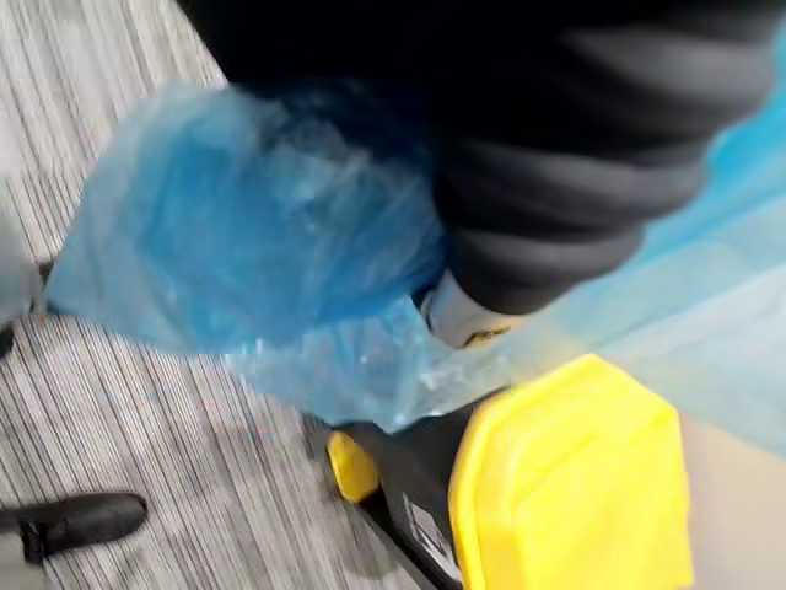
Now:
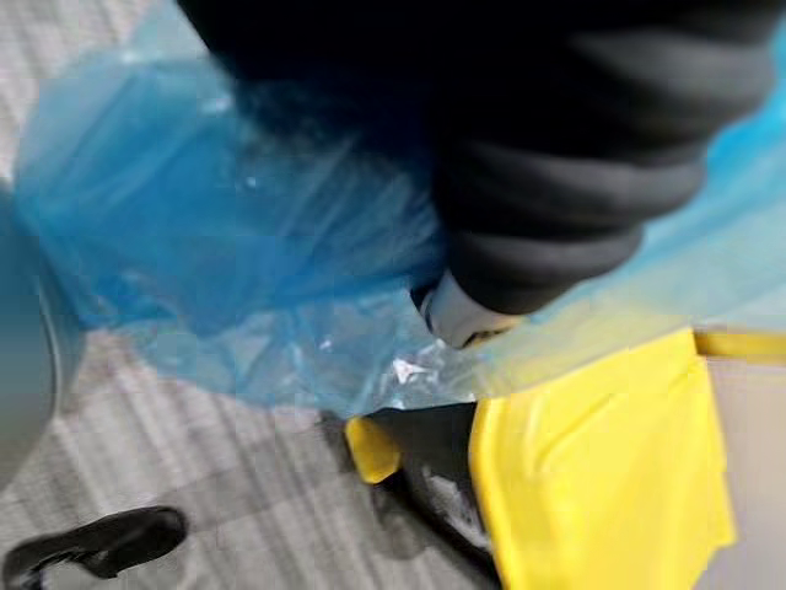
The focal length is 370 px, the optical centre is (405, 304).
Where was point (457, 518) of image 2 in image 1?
[431, 547]
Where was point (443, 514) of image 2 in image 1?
[418, 541]
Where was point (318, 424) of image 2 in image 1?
[301, 437]
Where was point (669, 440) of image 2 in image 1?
[640, 487]
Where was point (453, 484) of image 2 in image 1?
[431, 516]
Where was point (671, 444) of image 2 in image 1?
[641, 490]
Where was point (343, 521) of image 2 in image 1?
[317, 535]
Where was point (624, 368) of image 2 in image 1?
[603, 416]
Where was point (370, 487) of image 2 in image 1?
[346, 502]
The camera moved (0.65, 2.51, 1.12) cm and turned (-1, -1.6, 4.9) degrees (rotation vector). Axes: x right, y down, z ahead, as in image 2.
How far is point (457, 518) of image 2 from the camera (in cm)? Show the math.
Match in image 1: (431, 547)
Lens distortion: small
Corrected for the turn = (431, 547) rotated by (1, 1.6, -4.9) degrees = (461, 535)
Parallax in y = 535 - 518 = 17 px
Pixels from centre = 535 - 304 = 231 px
Depth = (focal length * move down - pixels from centre * move ahead) / parallax = (370 * 2.51 - 231 * 1.12) / 17 = (928.7 - 258.72) / 17 = 669.98 / 17 = 39.4 cm
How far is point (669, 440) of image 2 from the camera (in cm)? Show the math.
Match in image 1: (640, 487)
Lens distortion: small
Corrected for the turn = (640, 487) rotated by (1, 1.6, -4.9) degrees = (668, 461)
Parallax in y = 461 - 440 = 21 px
Pixels from centre = 461 - 304 = 157 px
Depth = (focal length * move down - pixels from centre * move ahead) / parallax = (370 * 2.51 - 157 * 1.12) / 21 = (928.7 - 175.84) / 21 = 752.86 / 21 = 35.9 cm
